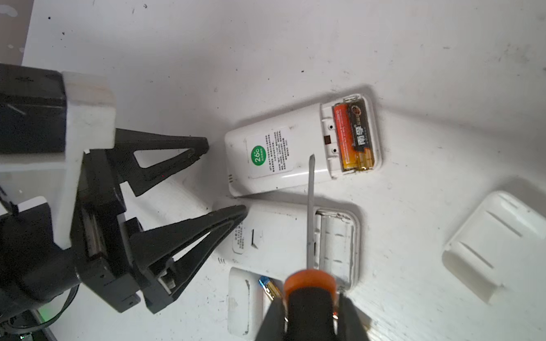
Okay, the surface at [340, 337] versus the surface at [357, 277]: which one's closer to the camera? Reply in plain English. The surface at [340, 337] sits closer.
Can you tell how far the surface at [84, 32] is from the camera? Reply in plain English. Approximately 0.420 metres.
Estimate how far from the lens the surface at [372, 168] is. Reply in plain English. 0.178 metres from the camera.
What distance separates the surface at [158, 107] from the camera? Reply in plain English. The camera is 0.324 metres from the surface at [158, 107].
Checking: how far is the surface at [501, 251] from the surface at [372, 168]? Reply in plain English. Around 0.086 metres, point to point.
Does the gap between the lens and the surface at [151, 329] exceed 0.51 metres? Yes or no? No
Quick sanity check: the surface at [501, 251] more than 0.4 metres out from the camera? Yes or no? No
